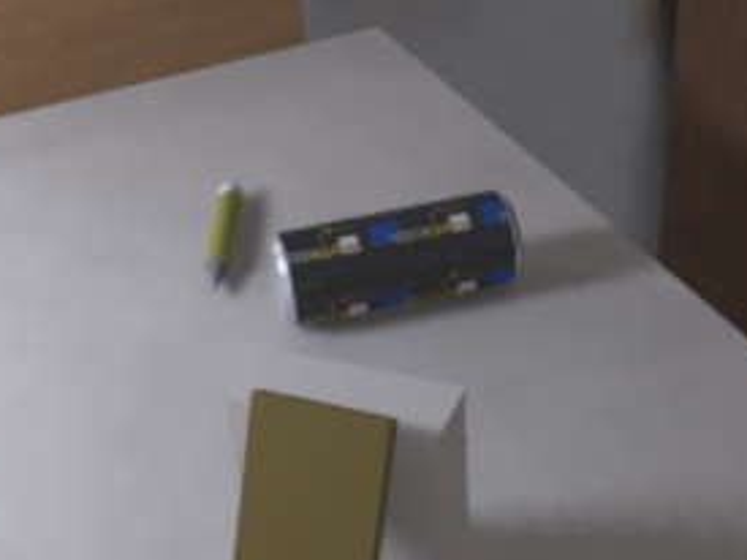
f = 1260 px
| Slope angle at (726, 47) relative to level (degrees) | 90 |
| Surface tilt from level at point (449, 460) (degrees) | 90 |
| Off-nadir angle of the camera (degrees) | 57 |
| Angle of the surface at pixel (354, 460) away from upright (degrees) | 28 |
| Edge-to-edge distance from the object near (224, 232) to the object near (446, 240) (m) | 0.035 |
